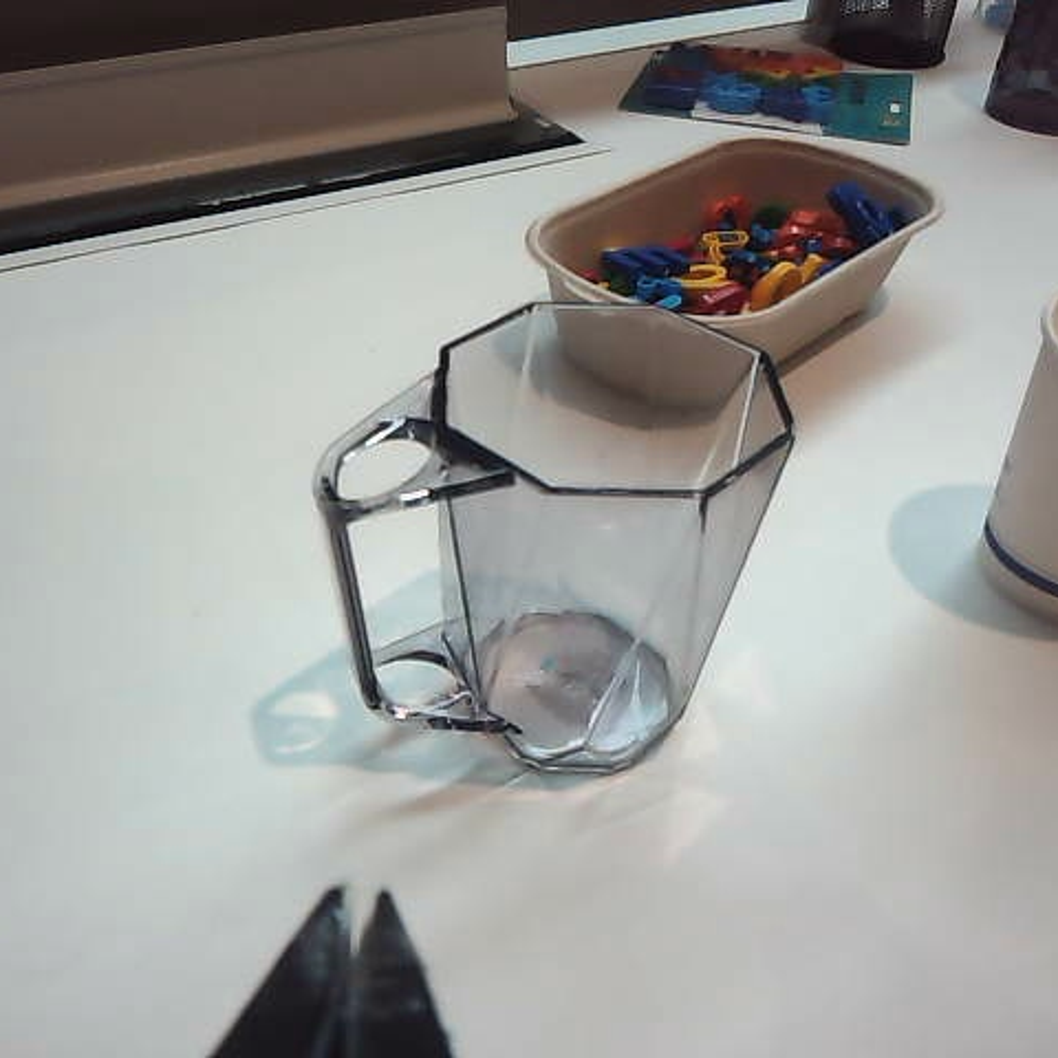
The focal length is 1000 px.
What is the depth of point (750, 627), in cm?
30.9
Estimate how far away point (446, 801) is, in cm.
26.1
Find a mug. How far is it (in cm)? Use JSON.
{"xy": [607, 441], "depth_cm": 26.5}
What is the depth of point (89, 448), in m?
0.375
